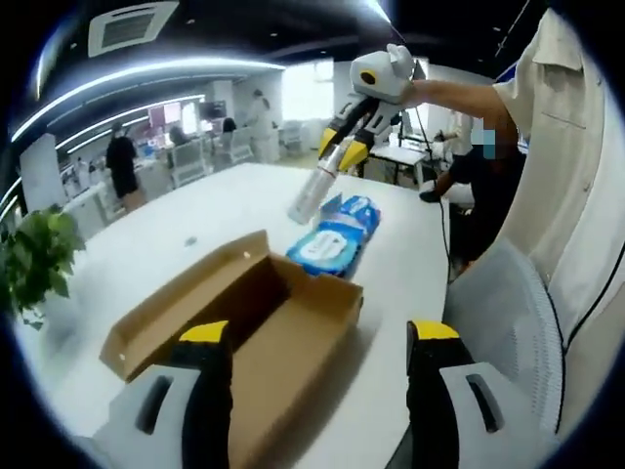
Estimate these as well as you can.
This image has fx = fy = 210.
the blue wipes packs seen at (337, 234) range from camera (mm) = 448
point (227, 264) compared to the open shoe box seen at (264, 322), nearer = open shoe box seen at (264, 322)
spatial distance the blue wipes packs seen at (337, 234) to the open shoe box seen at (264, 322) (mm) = 241
